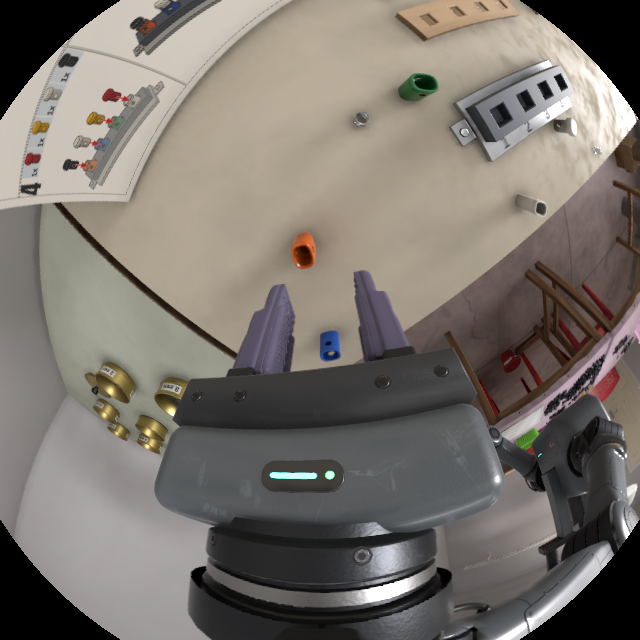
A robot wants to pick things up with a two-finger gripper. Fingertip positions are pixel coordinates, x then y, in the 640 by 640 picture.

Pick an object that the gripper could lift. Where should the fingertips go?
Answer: [[309, 337], [349, 332]]

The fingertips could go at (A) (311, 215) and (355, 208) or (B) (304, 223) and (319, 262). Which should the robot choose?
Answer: B

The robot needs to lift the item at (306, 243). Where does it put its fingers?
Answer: [[284, 250], [325, 241]]

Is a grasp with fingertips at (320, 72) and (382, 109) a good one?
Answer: No

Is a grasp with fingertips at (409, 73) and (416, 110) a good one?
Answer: Yes

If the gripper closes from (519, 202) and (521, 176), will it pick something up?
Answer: No

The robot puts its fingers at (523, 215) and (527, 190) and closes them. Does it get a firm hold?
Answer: Yes

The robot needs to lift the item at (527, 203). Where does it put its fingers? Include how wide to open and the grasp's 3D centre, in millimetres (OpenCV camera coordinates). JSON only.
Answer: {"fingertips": [[522, 218], [526, 186]], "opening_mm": 40, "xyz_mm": [237, -135, 160]}

